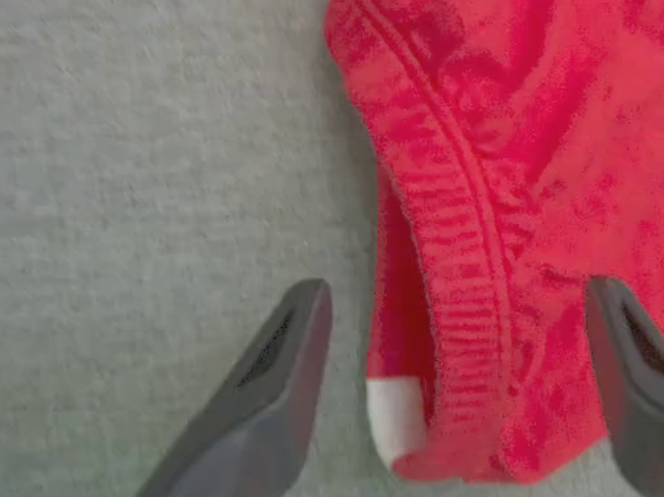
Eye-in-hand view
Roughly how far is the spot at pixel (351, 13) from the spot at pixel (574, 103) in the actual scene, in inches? That's roughly 2.4 inches.
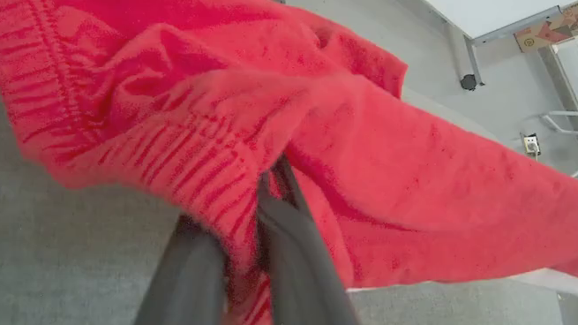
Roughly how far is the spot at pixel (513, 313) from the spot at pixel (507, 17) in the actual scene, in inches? That's roughly 45.5 inches.
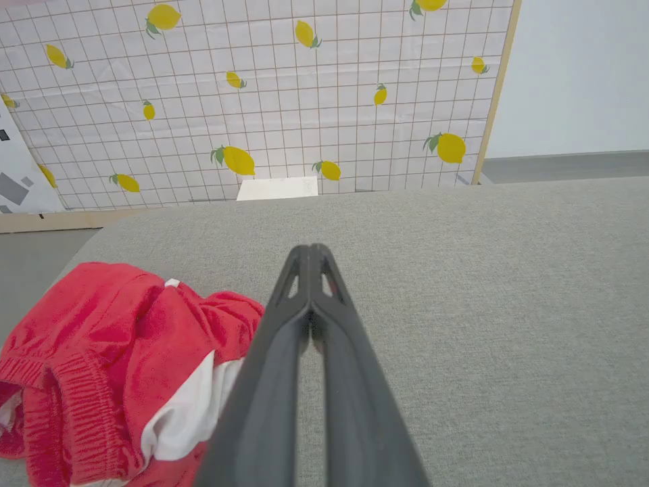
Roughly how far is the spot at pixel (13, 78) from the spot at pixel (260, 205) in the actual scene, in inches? That's roughly 29.3 inches.
